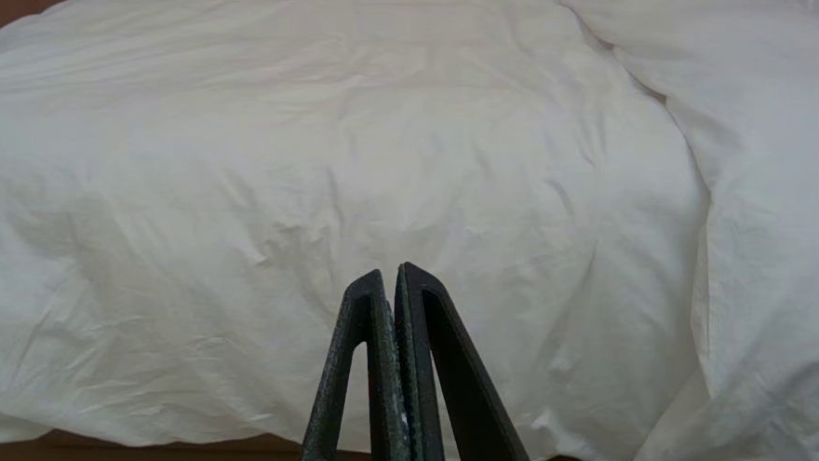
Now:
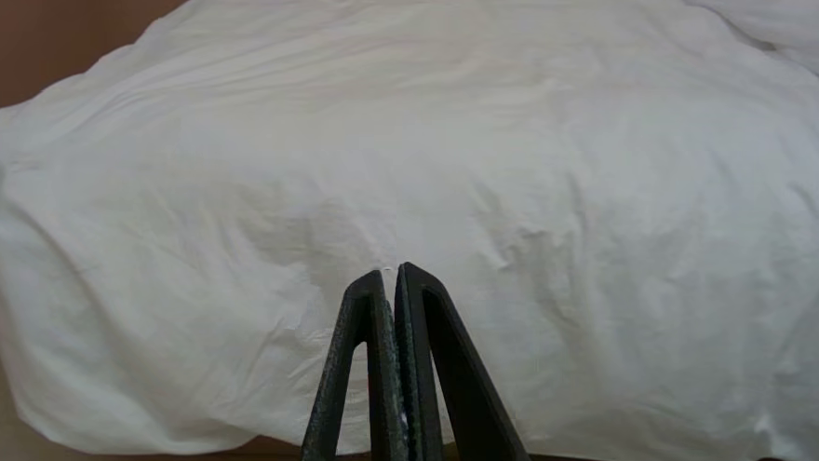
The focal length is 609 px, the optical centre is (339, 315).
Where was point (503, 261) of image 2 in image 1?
[260, 255]
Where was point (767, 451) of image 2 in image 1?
[553, 448]
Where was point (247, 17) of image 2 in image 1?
[107, 15]
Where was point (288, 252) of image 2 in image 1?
[54, 246]
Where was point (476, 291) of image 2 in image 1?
[236, 284]
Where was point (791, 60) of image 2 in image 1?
[616, 59]
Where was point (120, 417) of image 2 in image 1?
out of view
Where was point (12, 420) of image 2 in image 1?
out of view
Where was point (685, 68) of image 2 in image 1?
[505, 66]
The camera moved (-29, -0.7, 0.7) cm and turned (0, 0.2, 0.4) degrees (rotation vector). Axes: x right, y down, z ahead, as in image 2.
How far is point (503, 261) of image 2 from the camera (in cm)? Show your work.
In image 1: (260, 255)
Lens distortion: small
With the camera's turn undone = (260, 255) rotated by (0, -0.2, -0.4) degrees = (257, 256)
Disparity in x = 257 - 503 = -246 px
Pixels from centre = 257 - 339 = -82 px
Depth = (focal length * move right - pixels from centre * move ahead) / disparity = (609 * (-29) - (-82) * 0.7) / (-246) = (-17661 - (-57.4)) / (-246) = -17603.6 / (-246) = 71.6 cm
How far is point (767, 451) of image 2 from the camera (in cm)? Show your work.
In image 1: (553, 448)
Lens distortion: small
With the camera's turn undone = (553, 448) rotated by (0, -0.2, -0.4) degrees = (552, 446)
Disparity in x = 552 - 767 = -215 px
Pixels from centre = 552 - 339 = 213 px
Depth = (focal length * move right - pixels from centre * move ahead) / disparity = (609 * (-29) - 213 * 0.7) / (-215) = (-17661 - 149.1) / (-215) = -17810.1 / (-215) = 82.8 cm
